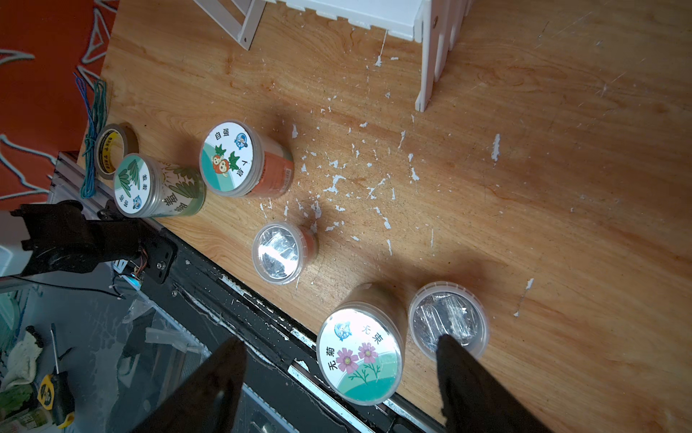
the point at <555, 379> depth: 25 centimetres
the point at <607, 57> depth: 24 centimetres
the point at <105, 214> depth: 46 centimetres
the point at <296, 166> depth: 35 centimetres
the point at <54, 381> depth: 50 centimetres
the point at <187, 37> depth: 42 centimetres
